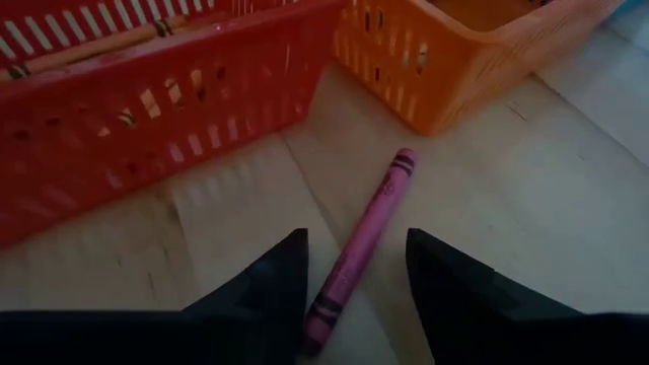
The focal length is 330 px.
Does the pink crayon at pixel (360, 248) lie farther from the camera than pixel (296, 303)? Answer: Yes.
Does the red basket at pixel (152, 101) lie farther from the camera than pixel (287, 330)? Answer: Yes.
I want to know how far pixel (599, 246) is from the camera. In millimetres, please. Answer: 114
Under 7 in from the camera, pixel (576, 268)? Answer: Yes.
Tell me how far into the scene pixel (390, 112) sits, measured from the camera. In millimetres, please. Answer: 142
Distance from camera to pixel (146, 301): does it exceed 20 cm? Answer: No.
